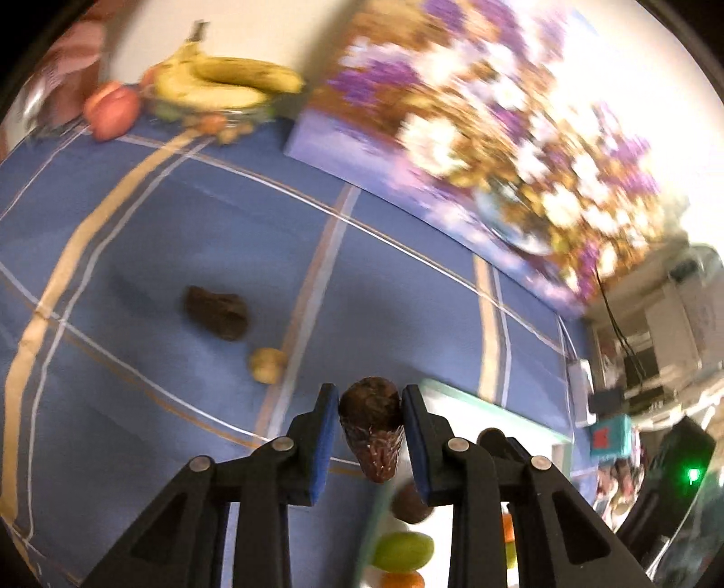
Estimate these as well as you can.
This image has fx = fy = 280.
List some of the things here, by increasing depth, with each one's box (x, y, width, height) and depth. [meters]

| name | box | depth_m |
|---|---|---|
| dark brown dried fruit | [338, 377, 65, 106] | 0.109 |
| dark brown dried fruit | [184, 286, 64, 55] | 0.164 |
| dark brown dried fruit | [391, 480, 42, 44] | 0.167 |
| small yellow-brown fruit | [248, 348, 39, 36] | 0.177 |
| glass fruit bowl | [141, 86, 135, 59] | 0.236 |
| small yellow-brown fruit | [216, 127, 22, 18] | 0.242 |
| small yellow-brown fruit | [236, 121, 19, 15] | 0.257 |

